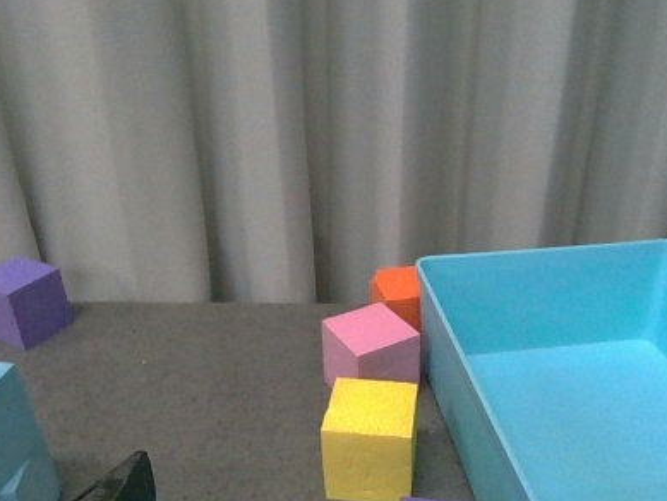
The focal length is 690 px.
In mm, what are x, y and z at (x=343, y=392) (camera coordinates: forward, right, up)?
(466, 7, -98)

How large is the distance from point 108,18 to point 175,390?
12.48 inches

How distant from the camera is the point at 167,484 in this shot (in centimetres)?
47.9

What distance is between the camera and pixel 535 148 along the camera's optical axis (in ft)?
2.103

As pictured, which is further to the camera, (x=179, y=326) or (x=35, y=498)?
(x=179, y=326)

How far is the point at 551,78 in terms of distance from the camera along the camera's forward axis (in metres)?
0.610

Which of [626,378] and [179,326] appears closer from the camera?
[626,378]

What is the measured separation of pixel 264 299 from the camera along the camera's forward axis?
28.80 inches

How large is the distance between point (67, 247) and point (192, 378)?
0.226m

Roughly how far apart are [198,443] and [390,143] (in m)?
0.327

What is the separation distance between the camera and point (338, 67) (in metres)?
0.660

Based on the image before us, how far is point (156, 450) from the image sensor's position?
51.2cm

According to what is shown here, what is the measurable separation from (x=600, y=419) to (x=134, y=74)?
1.606ft

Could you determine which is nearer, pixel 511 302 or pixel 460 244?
pixel 511 302

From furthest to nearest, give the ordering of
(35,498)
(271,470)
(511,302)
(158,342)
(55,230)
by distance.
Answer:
(55,230), (158,342), (511,302), (271,470), (35,498)

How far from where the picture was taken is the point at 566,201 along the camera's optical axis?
691mm

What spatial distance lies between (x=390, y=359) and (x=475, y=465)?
0.122 meters

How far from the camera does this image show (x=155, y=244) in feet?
2.270

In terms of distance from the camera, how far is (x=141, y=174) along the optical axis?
656 mm

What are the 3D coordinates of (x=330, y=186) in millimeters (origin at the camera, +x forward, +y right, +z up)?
(708, -3, 64)

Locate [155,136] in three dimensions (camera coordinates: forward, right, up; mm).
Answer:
(647, -163, 103)

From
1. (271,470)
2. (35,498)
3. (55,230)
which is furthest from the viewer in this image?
(55,230)

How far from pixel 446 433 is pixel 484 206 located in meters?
0.274
